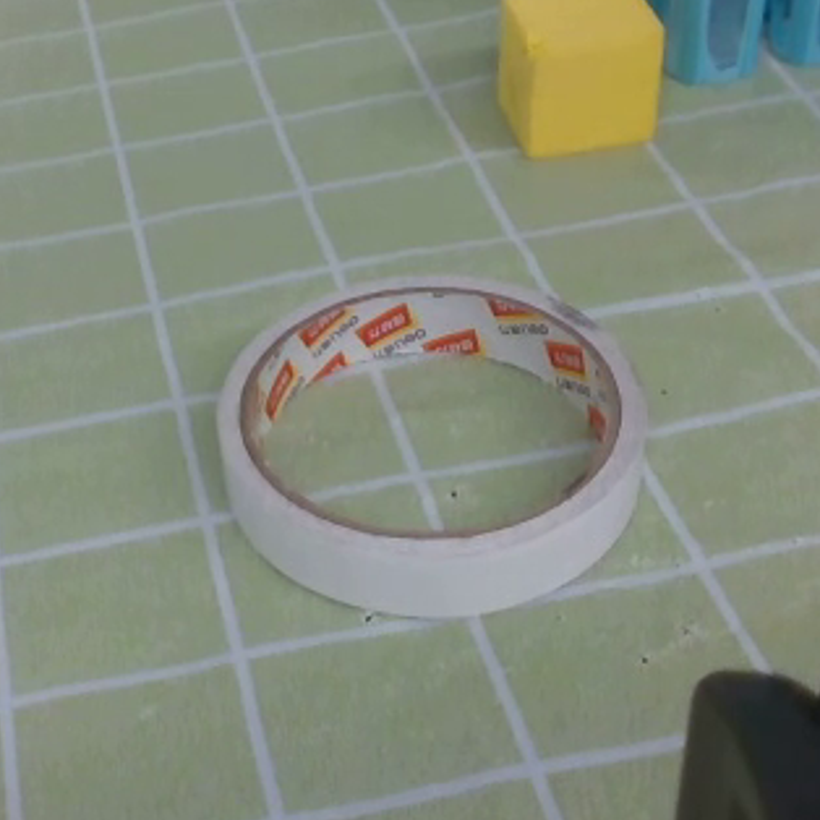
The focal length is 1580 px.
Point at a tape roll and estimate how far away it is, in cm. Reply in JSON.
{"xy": [393, 573], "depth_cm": 33.0}
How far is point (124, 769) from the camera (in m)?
0.316
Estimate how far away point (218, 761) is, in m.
0.314
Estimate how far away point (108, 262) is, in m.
0.451
